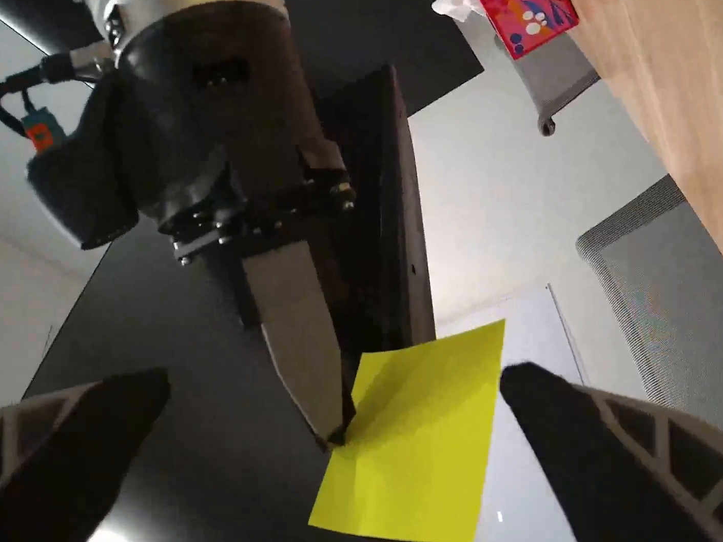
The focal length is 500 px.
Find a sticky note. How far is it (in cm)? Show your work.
Position in the image: (417, 446)
Opposite edges: (389, 539), (446, 336)
Apparent size = √((446 − 389)² + (539 − 336)²) = 211 px
True size ≈ 7.5 cm
Distance = focal length × true size ÷ apparent size = 500 × 7.5 ÷ 211 = 17.8 cm
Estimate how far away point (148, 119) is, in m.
0.179
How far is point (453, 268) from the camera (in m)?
2.533
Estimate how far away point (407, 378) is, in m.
0.196
